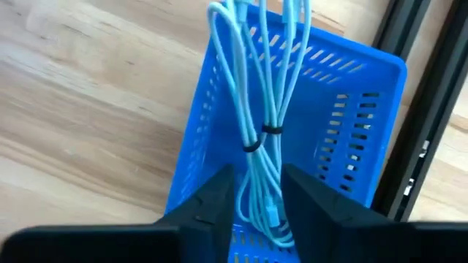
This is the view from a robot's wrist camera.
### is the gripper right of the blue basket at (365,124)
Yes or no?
No

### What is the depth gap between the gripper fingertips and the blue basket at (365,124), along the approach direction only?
The axial distance from the jaws to the blue basket at (365,124) is 5.5 cm.

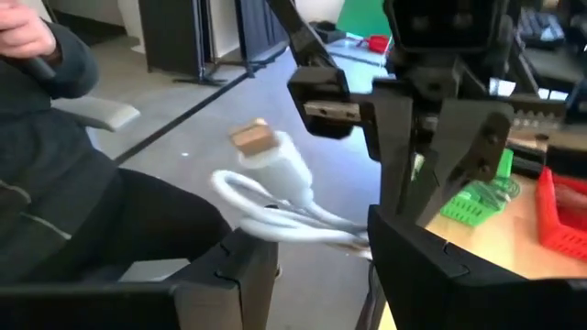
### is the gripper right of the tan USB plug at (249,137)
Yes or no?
Yes

